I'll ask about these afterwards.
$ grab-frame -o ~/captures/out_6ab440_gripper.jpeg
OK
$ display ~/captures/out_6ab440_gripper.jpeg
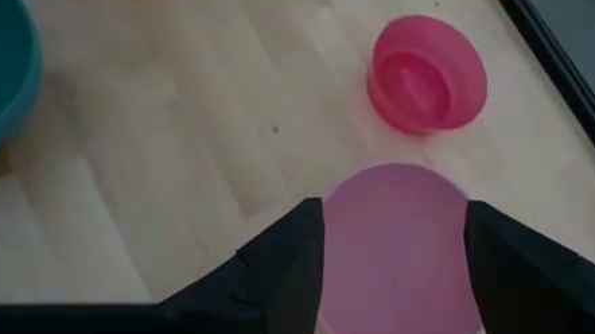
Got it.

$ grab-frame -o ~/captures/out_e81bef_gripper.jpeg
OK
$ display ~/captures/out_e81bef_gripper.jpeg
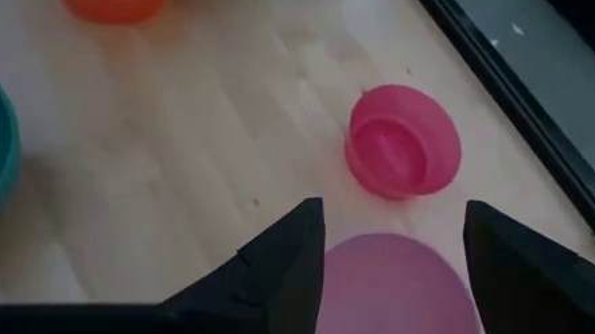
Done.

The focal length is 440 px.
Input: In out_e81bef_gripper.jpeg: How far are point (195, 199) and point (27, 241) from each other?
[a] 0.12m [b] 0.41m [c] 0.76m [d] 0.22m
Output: [a] 0.12m
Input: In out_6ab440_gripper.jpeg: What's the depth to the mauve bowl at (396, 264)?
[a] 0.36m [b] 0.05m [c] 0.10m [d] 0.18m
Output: [a] 0.36m
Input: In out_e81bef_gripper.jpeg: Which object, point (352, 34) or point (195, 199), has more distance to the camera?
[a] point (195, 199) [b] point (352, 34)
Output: [b] point (352, 34)
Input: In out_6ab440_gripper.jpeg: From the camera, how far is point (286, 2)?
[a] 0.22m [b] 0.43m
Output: [b] 0.43m
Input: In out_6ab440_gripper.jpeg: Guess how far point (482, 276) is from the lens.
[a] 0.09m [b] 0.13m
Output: [a] 0.09m
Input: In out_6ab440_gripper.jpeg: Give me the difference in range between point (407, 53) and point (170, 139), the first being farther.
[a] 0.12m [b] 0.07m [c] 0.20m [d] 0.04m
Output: [b] 0.07m
